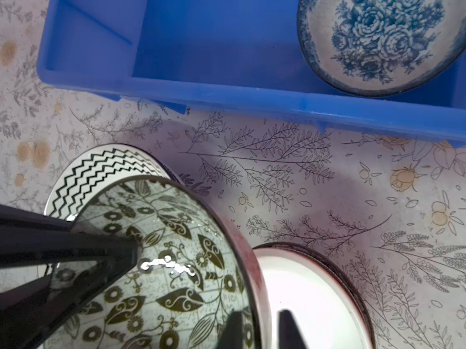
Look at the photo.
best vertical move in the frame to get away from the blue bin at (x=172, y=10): down
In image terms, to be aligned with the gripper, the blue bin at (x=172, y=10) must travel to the right.
